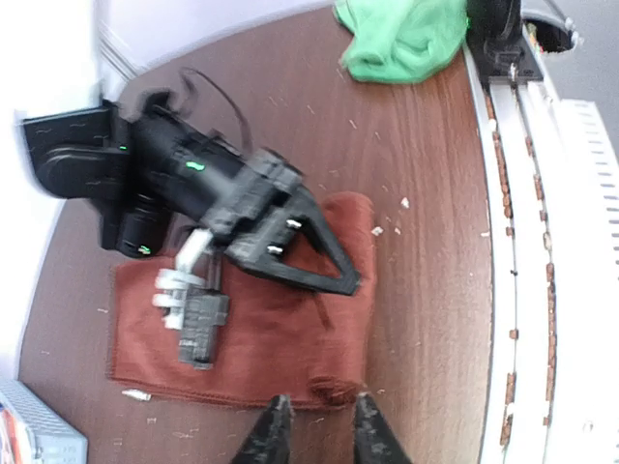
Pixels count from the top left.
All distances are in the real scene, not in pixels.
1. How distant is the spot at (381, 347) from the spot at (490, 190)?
about 14.8 centimeters
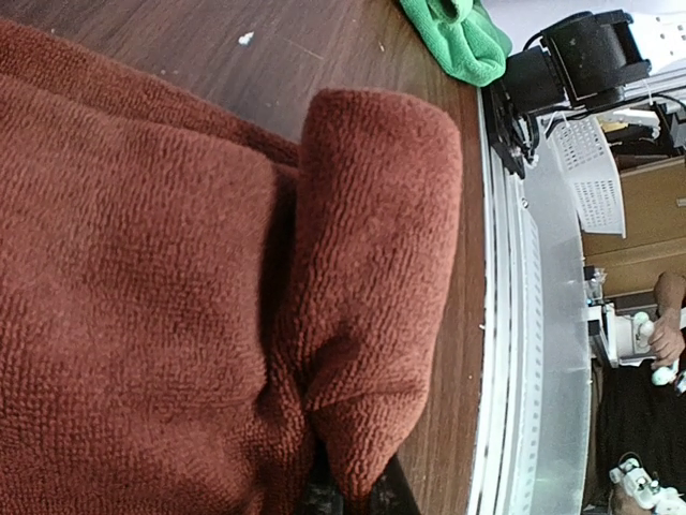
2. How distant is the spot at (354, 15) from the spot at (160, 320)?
about 17.6 centimeters
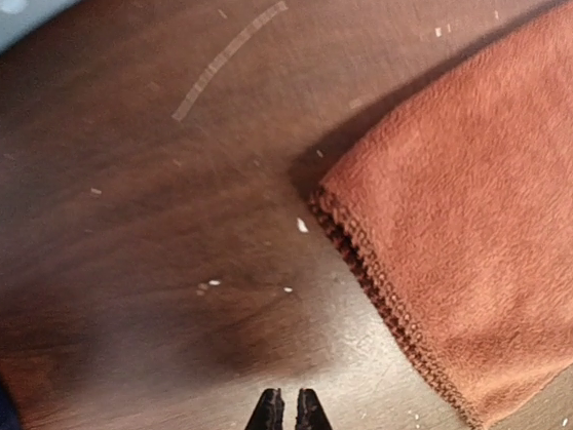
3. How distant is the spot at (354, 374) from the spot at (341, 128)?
about 8.8 centimeters
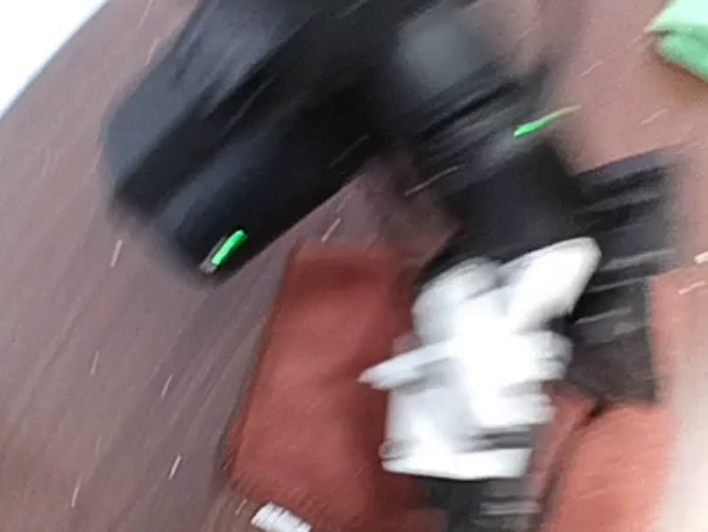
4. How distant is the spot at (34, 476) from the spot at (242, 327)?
about 16.2 centimeters
